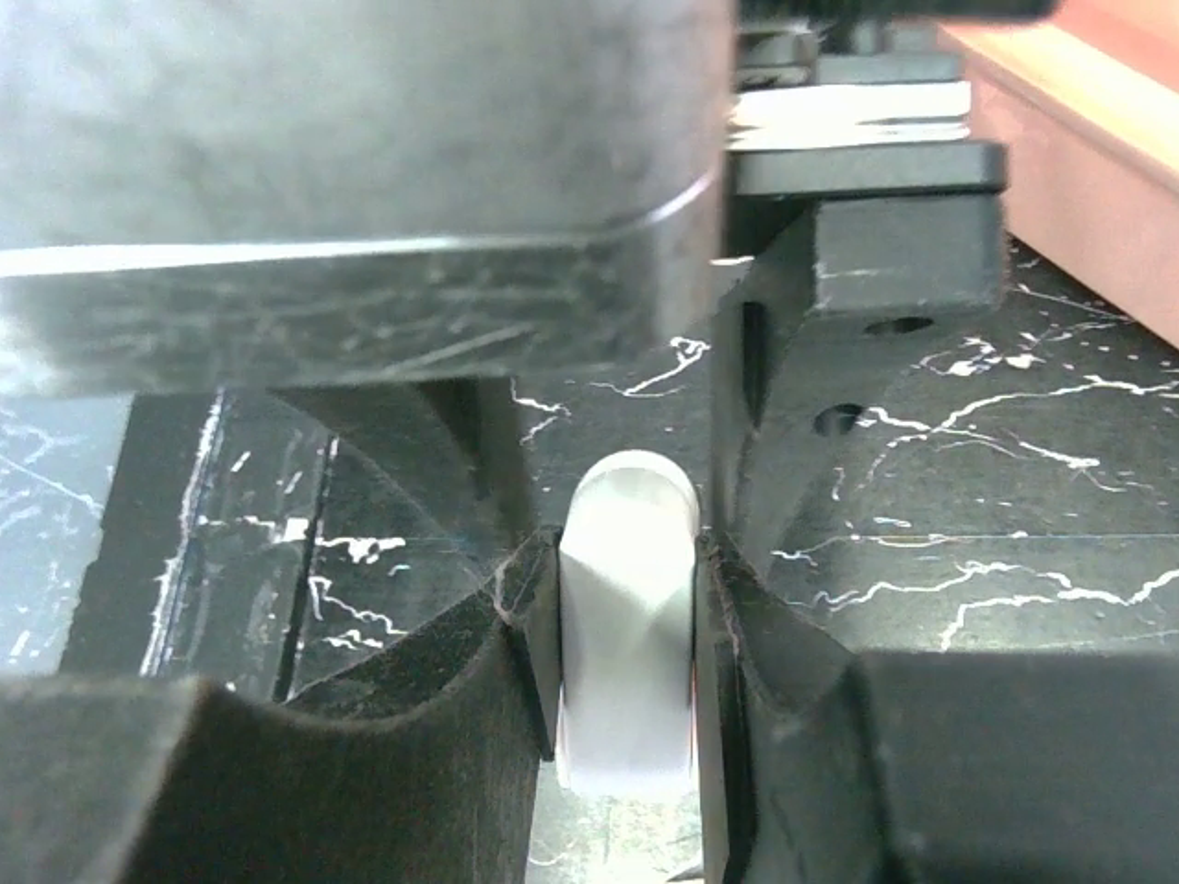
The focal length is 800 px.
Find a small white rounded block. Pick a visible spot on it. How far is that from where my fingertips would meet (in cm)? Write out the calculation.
Where the fingertips would meet: at (629, 544), depth ≈ 14.9 cm
Small white rounded block: at (629, 533), depth ≈ 12.6 cm
Forward = object depth − fingertip depth = 12.6 − 14.9 = -2.3 cm
Right of the fingertips ≈ 0.1 cm
Down from the fingertips ≈ -0.4 cm
Distance = √(forward² + right² + down²) = √((-2.3)² + 0.1² + (-0.4)²) = 2.3 cm
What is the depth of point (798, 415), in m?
0.120
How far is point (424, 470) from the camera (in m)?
0.129
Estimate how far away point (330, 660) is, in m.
0.342
